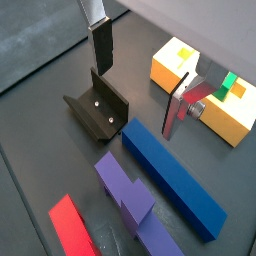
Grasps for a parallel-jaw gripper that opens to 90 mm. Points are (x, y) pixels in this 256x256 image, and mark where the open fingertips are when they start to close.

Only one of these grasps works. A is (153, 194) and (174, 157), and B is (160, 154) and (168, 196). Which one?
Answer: A

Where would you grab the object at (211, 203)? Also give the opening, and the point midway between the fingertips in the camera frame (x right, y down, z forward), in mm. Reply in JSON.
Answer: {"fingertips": [[149, 190], [174, 156]], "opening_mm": 76, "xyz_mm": [71, 64, 296]}

